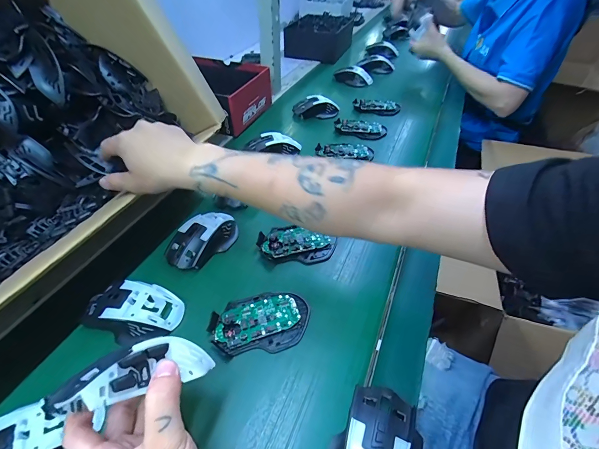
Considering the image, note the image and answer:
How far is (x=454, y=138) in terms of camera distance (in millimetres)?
721

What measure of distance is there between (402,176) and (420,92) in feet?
2.396

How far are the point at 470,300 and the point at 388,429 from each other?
356 millimetres

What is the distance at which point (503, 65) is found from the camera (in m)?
0.753

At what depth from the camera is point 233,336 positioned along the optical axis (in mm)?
351

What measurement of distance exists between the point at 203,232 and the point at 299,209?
17.9 cm

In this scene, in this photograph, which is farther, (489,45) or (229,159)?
(489,45)

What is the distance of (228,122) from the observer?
2.149 feet

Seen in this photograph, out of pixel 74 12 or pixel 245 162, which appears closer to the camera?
pixel 245 162

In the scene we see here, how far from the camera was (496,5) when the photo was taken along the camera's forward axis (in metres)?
0.794

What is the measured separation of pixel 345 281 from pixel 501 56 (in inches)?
28.60

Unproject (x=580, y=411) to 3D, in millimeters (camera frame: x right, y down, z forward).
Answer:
(183, 122, 201)

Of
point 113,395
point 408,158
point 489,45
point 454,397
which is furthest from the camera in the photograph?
point 489,45

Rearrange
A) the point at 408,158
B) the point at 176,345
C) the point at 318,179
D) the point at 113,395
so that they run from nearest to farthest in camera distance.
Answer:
the point at 113,395 < the point at 176,345 < the point at 318,179 < the point at 408,158

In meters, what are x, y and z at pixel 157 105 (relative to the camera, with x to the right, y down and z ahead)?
(-0.216, -0.181, 0.469)

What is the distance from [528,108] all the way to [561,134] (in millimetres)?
639

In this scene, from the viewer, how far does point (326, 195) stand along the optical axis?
0.306 meters

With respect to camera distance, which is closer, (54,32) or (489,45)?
(54,32)

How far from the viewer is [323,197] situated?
1.008 feet

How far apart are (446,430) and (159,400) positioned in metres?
0.380

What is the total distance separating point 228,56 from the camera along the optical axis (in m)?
1.039

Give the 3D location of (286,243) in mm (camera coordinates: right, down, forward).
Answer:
(-19, 28, 450)

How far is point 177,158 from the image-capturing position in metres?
0.336
